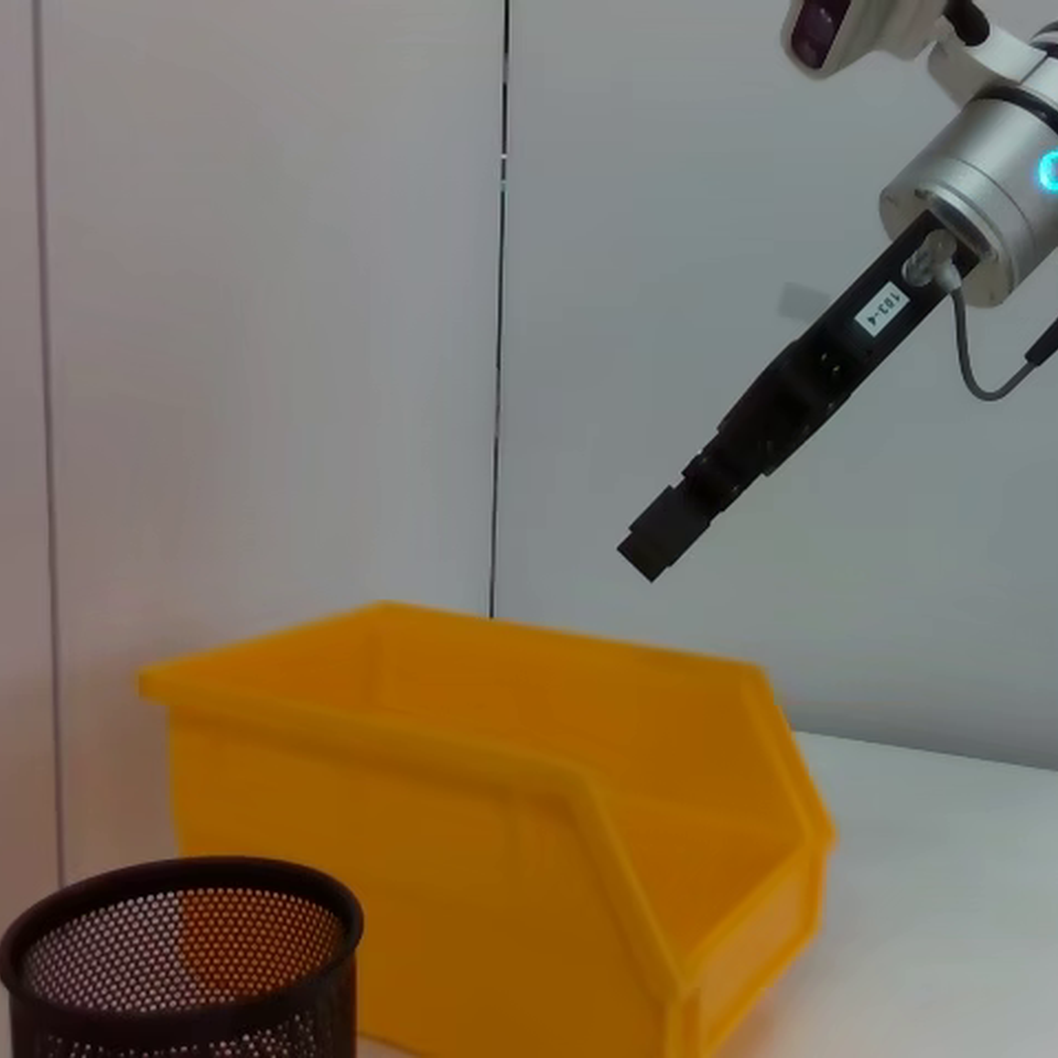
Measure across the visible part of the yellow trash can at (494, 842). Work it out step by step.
Physical span ≈ 23.6 cm
Edges: (172, 789), (820, 897)
Apparent span = sqrt((820 - 172)^2 + (897 - 789)^2) = 657 px
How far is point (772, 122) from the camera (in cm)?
80.0
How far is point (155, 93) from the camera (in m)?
0.536
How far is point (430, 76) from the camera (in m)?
0.752
